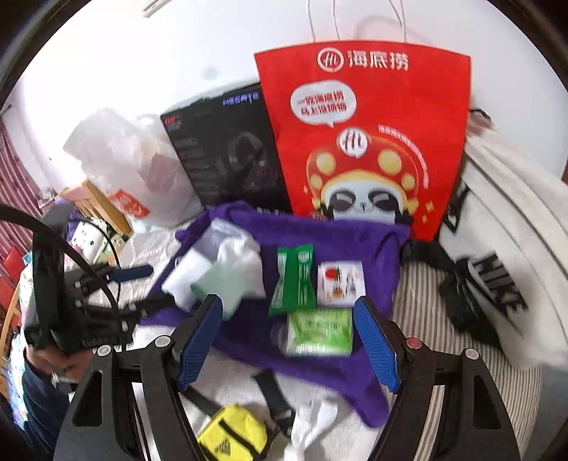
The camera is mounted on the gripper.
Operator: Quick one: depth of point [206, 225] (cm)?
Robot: 37.9 centimetres from the camera.
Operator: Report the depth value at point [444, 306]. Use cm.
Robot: Its depth is about 22.5 centimetres.
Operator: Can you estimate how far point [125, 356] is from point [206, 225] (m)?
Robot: The distance is about 0.339 metres.
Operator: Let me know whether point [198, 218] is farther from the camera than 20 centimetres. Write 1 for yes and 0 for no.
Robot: 1
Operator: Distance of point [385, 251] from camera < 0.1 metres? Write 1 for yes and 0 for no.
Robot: 0
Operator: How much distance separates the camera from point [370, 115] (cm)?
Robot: It's roughly 18.9 centimetres from the lens.
